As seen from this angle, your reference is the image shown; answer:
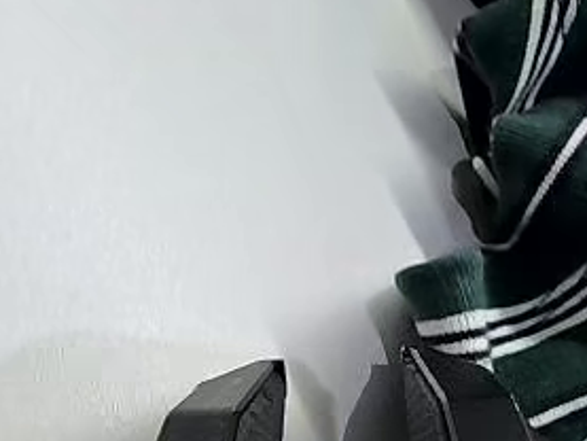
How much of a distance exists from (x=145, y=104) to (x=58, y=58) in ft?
0.051

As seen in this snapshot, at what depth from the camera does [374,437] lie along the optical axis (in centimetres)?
11.0

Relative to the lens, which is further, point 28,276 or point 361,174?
point 361,174

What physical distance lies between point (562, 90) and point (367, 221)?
0.155ft

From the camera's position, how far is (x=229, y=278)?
0.364 ft

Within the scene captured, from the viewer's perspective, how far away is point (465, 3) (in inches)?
7.75

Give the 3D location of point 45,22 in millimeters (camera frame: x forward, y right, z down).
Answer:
(117, -42, -33)

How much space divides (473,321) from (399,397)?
0.073 ft

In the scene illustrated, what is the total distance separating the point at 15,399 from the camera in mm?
85

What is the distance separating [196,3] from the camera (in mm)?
138

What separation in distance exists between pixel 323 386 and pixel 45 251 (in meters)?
0.051

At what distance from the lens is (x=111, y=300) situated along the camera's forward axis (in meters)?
0.099

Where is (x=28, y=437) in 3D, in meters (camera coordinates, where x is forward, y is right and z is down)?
(0.084, -0.036, 0.029)

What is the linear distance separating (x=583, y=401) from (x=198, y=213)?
7.5 centimetres

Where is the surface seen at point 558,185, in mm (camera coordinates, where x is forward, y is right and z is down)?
(119, 47, -6)

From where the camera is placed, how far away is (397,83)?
16.4 cm

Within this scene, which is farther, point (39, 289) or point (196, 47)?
point (196, 47)

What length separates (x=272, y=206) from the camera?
12.3 centimetres

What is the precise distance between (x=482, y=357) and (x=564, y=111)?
0.053 metres

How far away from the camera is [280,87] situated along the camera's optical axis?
140 mm

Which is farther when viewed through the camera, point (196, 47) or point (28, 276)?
point (196, 47)
